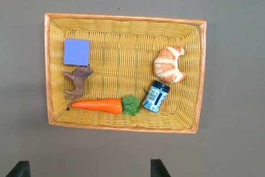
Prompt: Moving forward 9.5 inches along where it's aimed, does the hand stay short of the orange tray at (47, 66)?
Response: yep

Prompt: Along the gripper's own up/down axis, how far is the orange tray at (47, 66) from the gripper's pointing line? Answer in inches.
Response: up 2.9 inches

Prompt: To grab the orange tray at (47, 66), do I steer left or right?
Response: left

